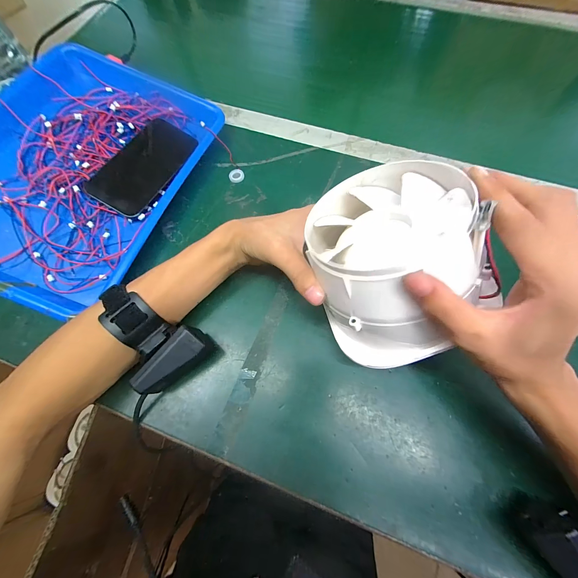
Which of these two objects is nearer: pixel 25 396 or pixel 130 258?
pixel 25 396

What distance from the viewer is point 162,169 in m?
0.348

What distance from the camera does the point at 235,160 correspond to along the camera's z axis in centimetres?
35.5

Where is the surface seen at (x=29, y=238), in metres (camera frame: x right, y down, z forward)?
(-0.298, -0.058, 0.294)

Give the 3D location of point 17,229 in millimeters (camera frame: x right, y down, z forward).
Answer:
(-311, -68, 294)

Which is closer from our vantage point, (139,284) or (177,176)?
(139,284)

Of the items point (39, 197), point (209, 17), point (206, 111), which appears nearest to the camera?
point (39, 197)

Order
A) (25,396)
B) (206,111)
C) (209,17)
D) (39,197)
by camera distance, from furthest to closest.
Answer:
(209,17), (206,111), (39,197), (25,396)

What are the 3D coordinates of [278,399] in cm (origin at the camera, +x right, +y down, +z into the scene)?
(-1.0, 10.9, 25.2)

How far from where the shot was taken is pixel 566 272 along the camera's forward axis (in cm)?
12.9

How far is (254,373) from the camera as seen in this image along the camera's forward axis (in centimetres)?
26.1

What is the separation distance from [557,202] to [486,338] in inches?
3.44

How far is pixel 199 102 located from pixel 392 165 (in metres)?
0.304

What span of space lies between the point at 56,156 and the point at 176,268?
252 mm

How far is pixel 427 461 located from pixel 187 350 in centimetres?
23.8

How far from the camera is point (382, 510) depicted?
0.217m

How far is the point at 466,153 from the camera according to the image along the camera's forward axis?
70.6 centimetres

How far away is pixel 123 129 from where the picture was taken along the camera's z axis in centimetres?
34.5

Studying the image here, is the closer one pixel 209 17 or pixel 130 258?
pixel 130 258

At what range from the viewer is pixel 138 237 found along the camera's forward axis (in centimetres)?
29.4

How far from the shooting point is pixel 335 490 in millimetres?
224

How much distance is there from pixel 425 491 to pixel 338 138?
425mm

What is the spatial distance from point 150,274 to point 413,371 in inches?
10.68
